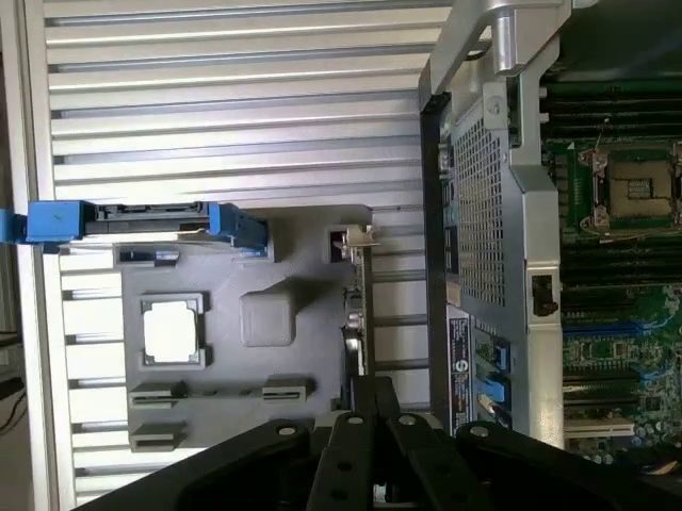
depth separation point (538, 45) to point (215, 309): 16 cm
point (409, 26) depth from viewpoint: 36 cm
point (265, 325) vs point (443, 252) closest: Point (265, 325)
